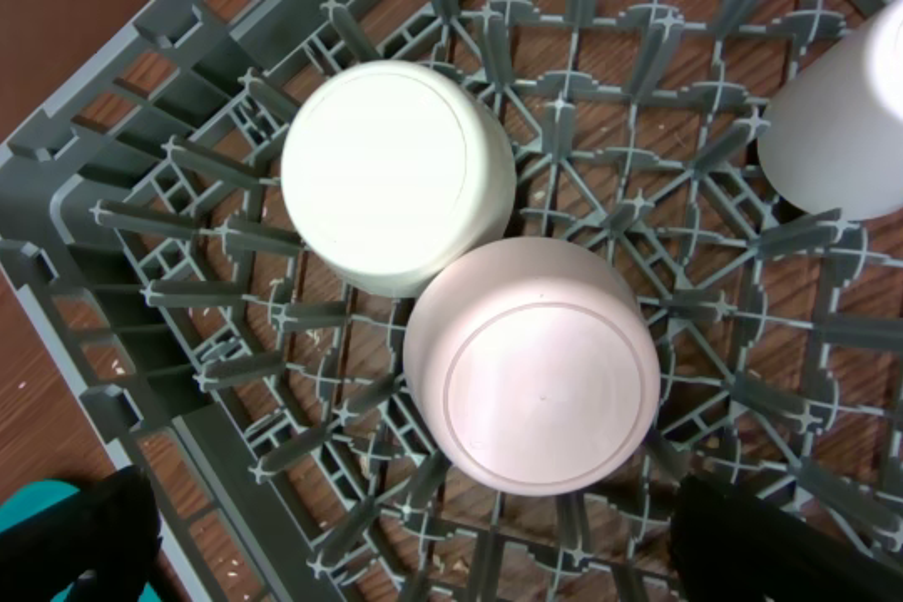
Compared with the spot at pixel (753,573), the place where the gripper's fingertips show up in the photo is higher.
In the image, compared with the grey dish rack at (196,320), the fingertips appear lower.
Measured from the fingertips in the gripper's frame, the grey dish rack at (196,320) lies 15 centimeters left, 10 centimeters down and 26 centimeters forward.
